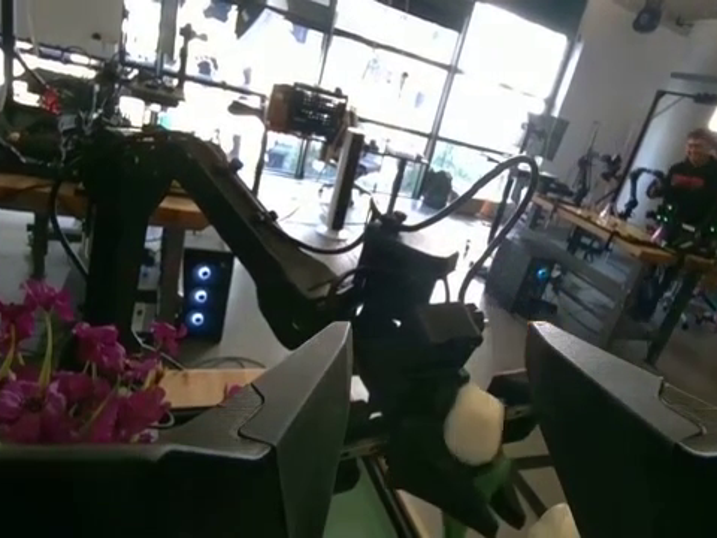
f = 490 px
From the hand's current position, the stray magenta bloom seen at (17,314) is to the left.
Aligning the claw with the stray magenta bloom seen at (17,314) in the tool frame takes 265 millimeters left and 85 millimeters down.
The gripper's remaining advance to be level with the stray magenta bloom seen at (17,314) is 185 millimeters.
